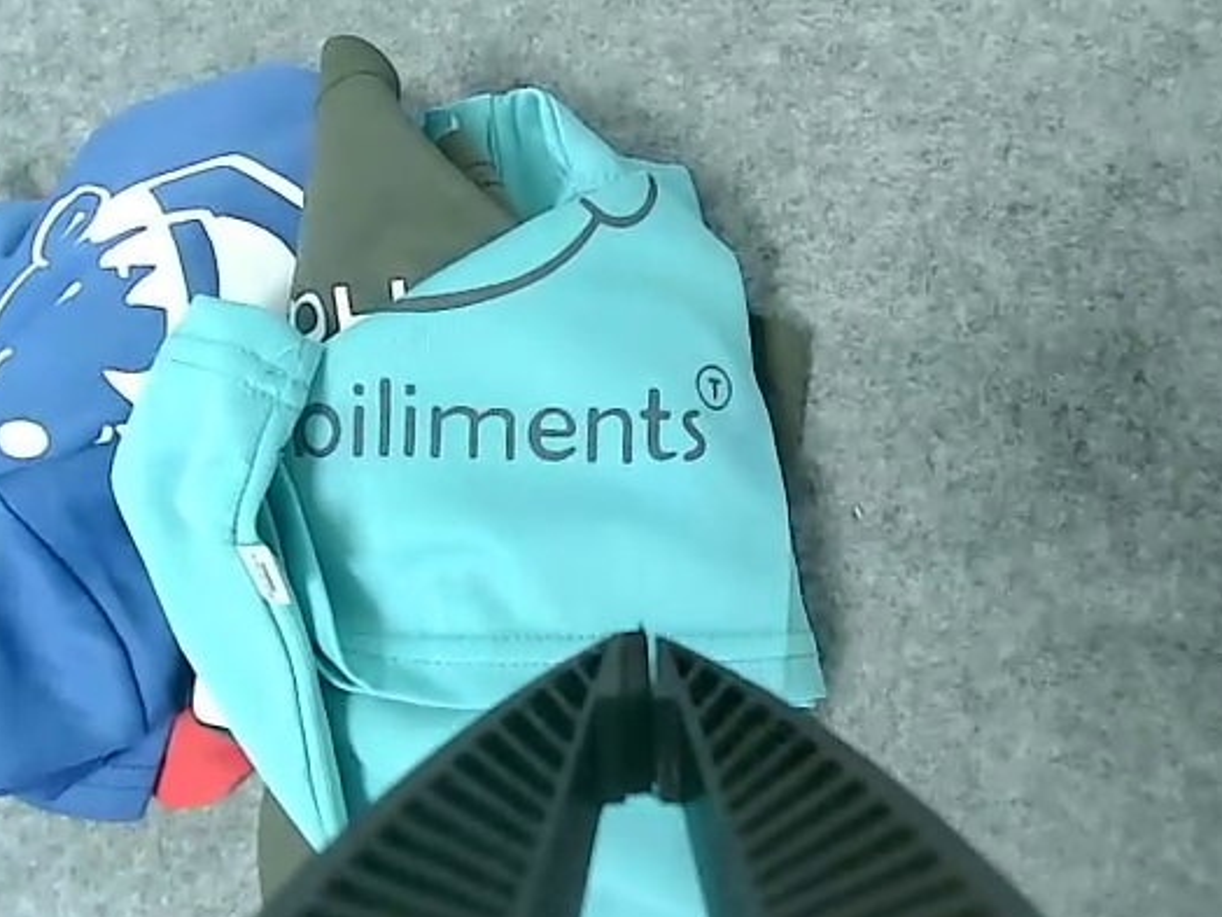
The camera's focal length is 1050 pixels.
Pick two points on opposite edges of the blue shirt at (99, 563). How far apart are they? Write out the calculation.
Actual span ≈ 20.3 cm
Edges: (73, 814), (147, 102)
Apparent span = √((147 − 73)² + (814 − 102)²) = 716 px
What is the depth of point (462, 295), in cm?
24.9
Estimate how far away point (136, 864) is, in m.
0.317
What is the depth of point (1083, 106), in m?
0.311
